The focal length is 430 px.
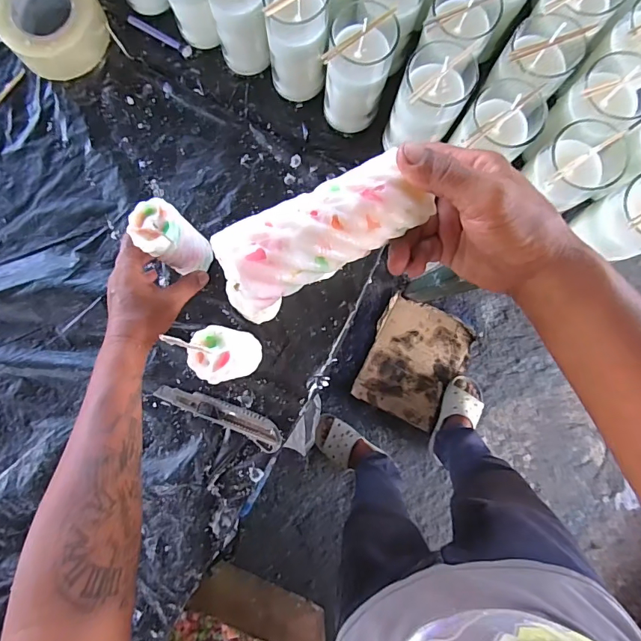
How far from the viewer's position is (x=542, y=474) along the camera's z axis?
1236 millimetres

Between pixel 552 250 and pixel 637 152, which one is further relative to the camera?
pixel 637 152

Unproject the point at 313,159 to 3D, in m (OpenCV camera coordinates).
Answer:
(-0.011, -0.201, 0.536)

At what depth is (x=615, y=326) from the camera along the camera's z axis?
0.267 meters

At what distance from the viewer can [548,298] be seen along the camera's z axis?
0.912ft

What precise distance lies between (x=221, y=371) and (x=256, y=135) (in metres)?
0.314

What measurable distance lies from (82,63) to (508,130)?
20.61 inches

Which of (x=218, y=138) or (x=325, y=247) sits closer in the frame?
(x=325, y=247)

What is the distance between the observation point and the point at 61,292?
0.514 metres

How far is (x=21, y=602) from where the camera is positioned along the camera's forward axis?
10.39 inches

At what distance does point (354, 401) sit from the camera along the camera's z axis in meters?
1.250

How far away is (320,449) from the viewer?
120.9 centimetres

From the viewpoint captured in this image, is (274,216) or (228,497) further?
(228,497)

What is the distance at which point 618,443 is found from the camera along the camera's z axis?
0.297 meters

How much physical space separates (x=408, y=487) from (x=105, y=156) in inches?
44.05

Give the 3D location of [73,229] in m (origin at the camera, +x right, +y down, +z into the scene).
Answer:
(-0.329, -0.121, 0.542)

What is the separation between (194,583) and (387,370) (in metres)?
0.826

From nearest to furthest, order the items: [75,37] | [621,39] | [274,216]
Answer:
[274,216]
[621,39]
[75,37]

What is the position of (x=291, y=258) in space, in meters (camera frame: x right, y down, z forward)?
(-0.018, -0.036, 0.251)

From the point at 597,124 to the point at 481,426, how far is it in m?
0.978

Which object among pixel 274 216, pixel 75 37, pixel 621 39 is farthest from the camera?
pixel 75 37

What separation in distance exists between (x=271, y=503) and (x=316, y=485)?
0.435 ft

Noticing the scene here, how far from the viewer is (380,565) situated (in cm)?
59.9
